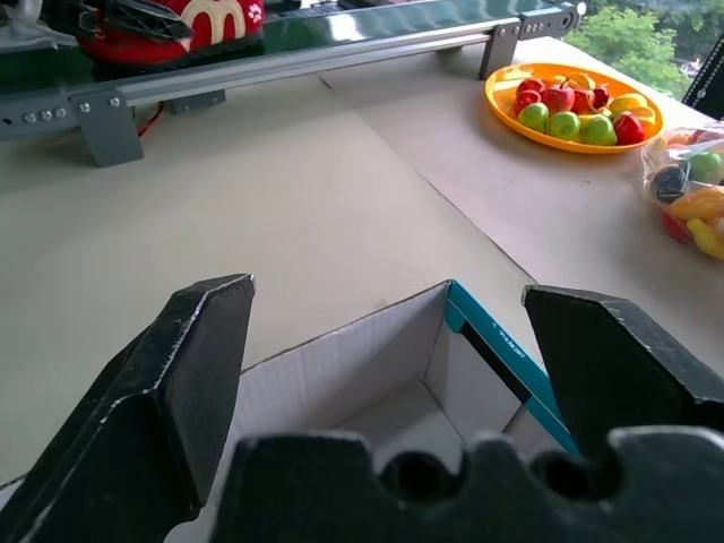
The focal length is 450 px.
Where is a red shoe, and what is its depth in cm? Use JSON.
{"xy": [137, 34], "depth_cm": 34.8}
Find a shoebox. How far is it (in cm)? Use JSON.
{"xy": [423, 373], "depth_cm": 24.9}
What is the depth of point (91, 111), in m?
0.345
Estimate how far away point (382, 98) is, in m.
0.492
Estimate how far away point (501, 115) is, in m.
0.455
